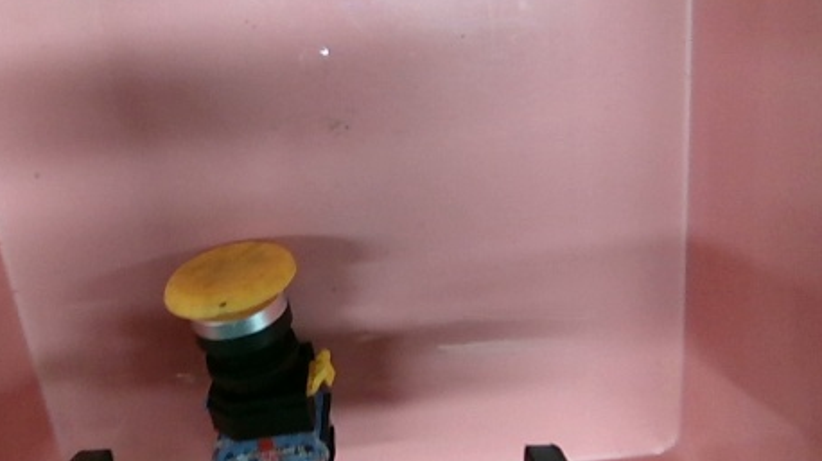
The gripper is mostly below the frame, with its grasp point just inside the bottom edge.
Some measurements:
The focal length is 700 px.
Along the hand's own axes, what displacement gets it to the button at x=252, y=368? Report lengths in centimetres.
2.4 to the left, 0.3 up, 5.3 forward
